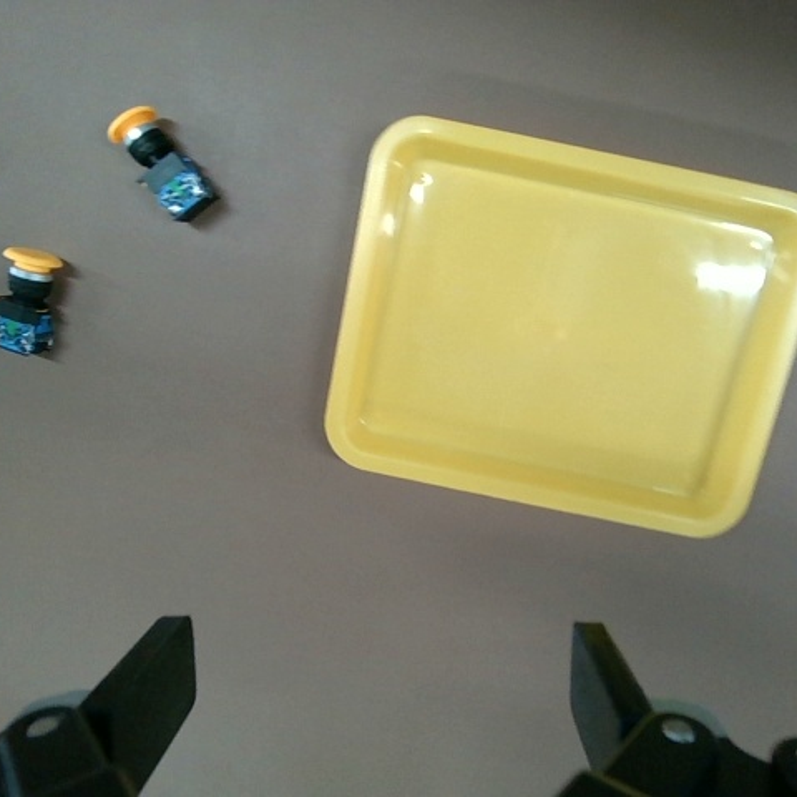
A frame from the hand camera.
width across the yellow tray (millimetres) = 338
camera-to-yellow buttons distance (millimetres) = 496
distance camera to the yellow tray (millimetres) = 501
